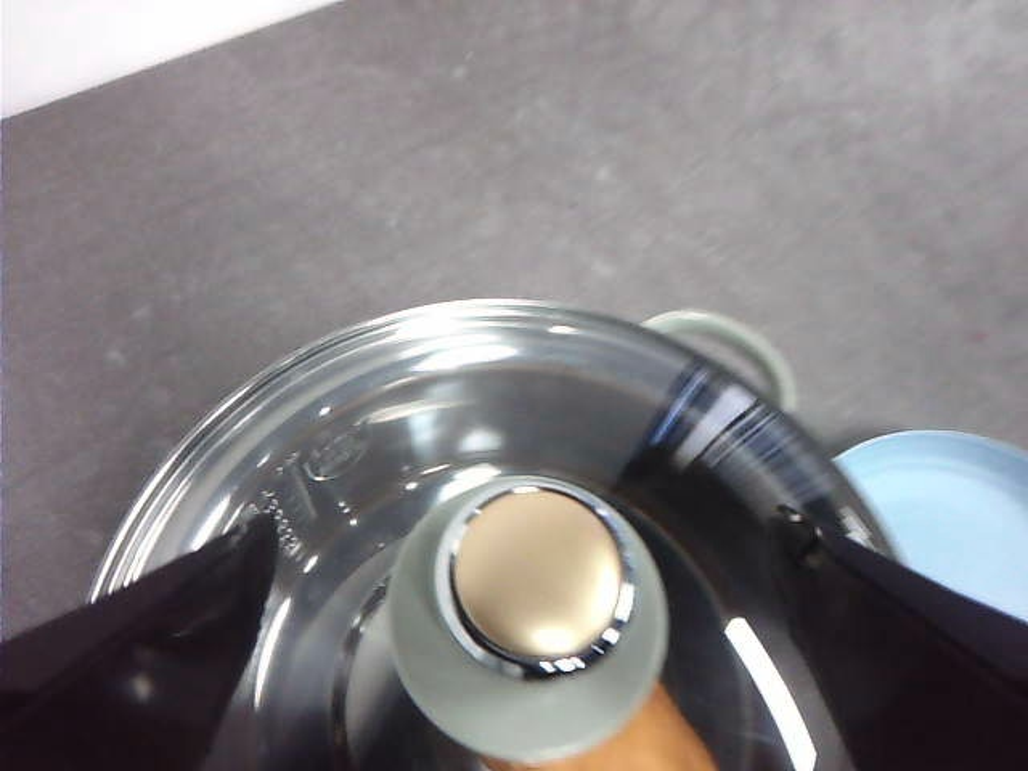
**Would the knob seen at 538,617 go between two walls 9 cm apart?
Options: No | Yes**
Yes

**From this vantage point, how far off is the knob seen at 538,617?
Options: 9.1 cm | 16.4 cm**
16.4 cm

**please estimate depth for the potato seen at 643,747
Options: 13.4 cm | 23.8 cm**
23.8 cm

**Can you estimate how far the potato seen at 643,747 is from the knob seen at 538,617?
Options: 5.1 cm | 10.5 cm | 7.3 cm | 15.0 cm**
10.5 cm

